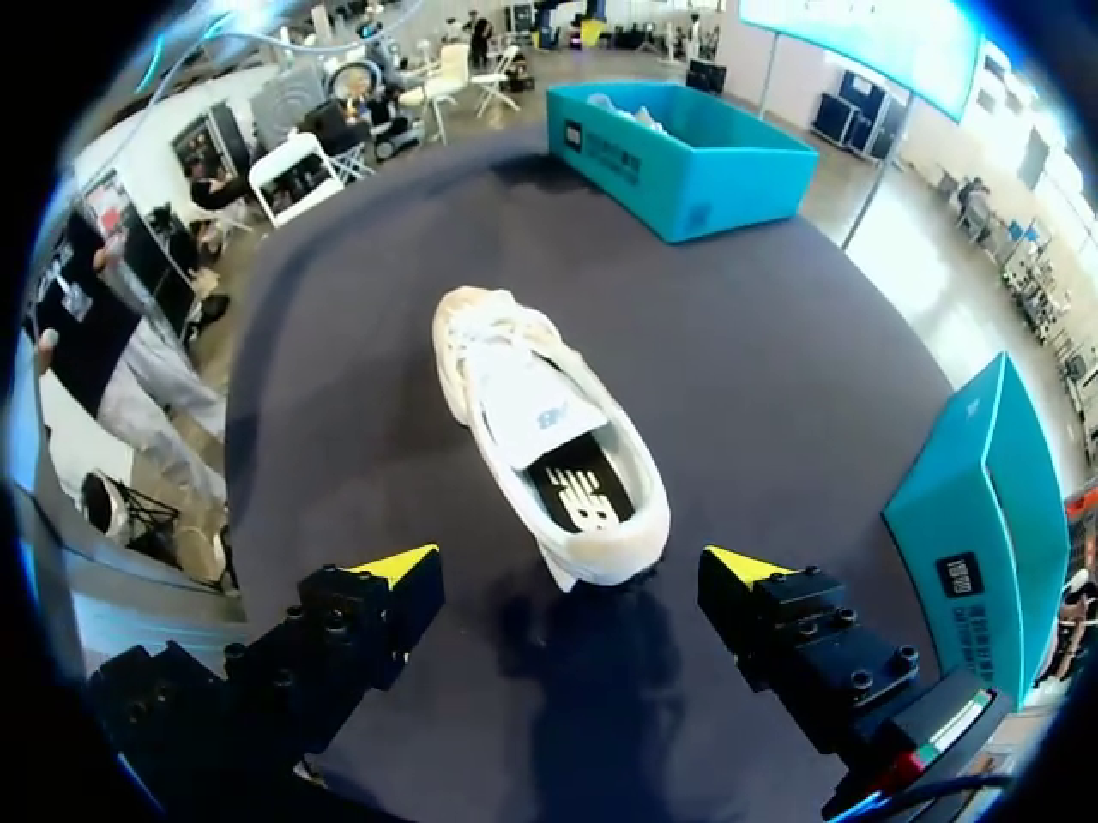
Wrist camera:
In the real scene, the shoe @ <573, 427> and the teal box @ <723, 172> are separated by 375 mm, point to point.
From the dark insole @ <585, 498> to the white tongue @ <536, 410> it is 72 mm.
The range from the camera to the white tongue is 215 mm.
